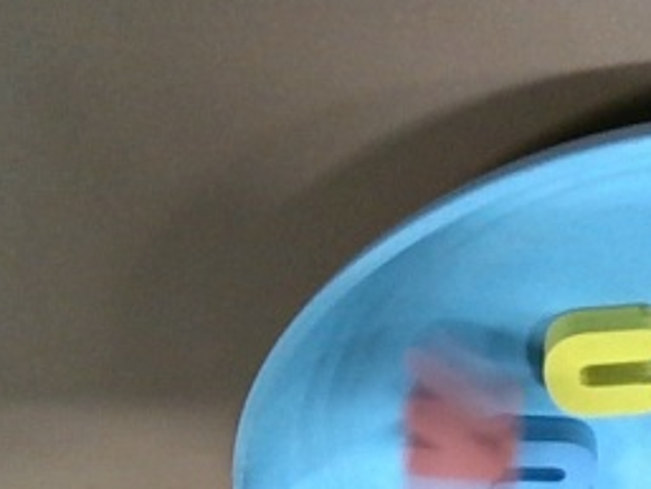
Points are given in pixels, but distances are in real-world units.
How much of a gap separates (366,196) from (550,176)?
0.156ft

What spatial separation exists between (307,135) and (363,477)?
0.082 metres

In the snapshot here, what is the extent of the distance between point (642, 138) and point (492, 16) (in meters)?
0.035

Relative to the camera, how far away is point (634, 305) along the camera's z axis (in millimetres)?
181

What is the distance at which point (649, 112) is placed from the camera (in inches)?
6.39

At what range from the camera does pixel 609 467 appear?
0.210 m

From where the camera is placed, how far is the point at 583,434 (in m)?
0.203

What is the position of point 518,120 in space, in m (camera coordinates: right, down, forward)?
(0.033, -0.021, 0.168)

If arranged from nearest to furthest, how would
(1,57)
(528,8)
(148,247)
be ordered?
(528,8) < (1,57) < (148,247)

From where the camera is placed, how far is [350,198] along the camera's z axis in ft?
0.601

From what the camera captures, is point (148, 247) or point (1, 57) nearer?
point (1, 57)

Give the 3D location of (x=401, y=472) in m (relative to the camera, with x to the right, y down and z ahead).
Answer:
(0.017, 0.051, 0.218)

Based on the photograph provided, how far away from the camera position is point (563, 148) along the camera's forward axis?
142 mm

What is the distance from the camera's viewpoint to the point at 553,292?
182mm

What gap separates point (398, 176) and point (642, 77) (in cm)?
4.6

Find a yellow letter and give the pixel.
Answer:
(606, 361)

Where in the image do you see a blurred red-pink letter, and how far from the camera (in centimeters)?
(459,452), 19.9 centimeters

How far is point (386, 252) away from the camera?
15.5cm

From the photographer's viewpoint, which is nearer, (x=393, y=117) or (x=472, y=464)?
(x=393, y=117)
